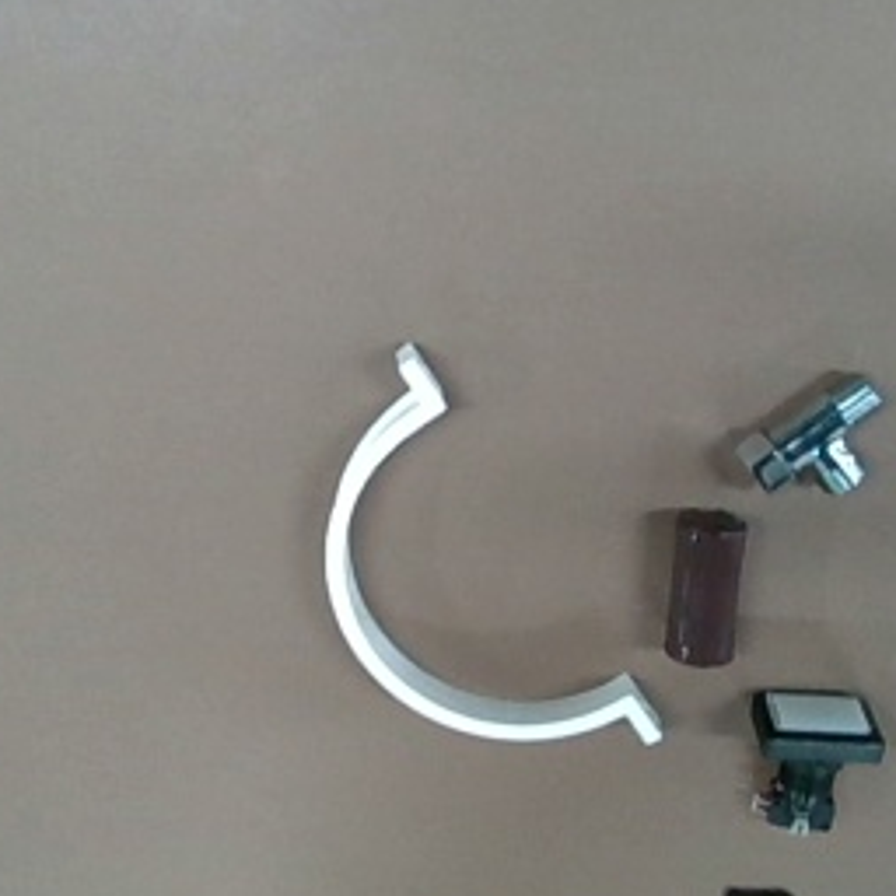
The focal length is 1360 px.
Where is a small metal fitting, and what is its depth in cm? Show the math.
Location: (803, 446)
Opposite edges: (800, 411), (850, 487)
Apparent size = √((850 - 800)² + (487 - 411)²) = 91 px
True size ≈ 3.8 cm
Depth = focal length × true size / apparent size = 1360 × 3.8 / 91 = 56.8 cm
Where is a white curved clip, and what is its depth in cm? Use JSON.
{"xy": [617, 701], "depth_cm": 58.0}
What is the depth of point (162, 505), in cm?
58.8
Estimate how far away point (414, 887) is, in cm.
63.4
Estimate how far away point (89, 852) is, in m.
0.64
